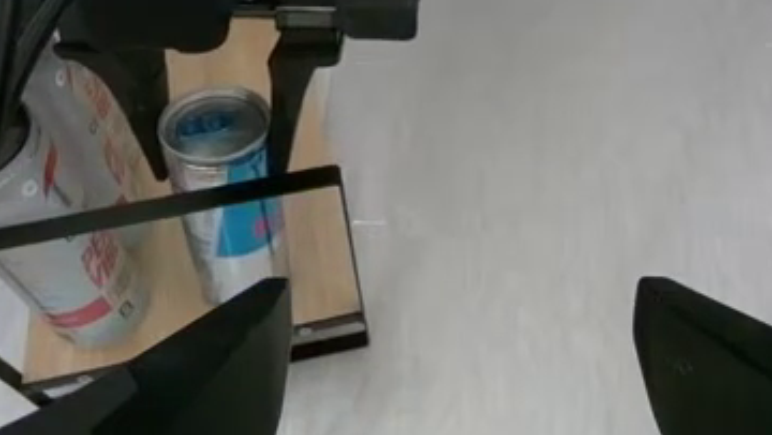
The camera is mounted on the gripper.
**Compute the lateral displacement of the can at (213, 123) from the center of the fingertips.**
left 3.7 inches

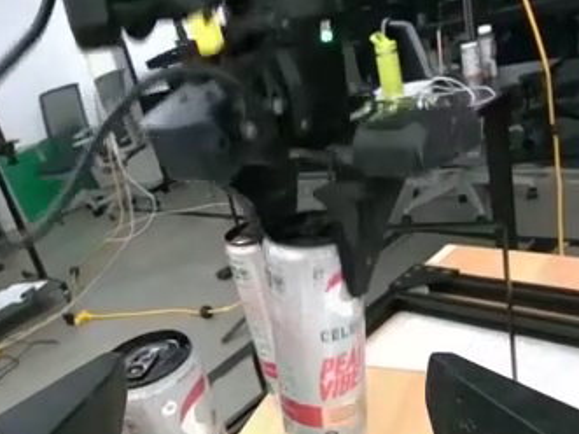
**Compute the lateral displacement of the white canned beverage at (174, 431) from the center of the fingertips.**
left 1.4 inches

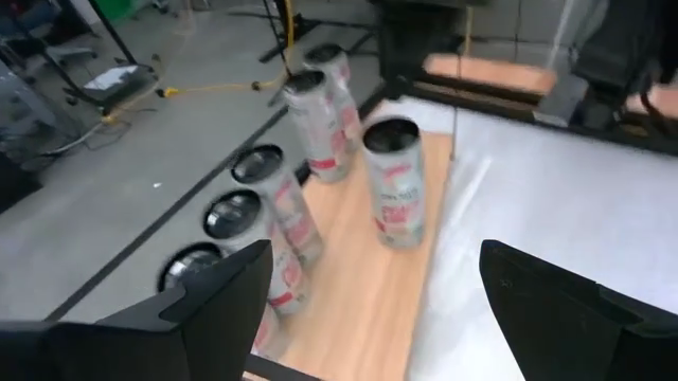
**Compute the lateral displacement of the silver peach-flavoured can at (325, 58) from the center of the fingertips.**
left 1.3 inches

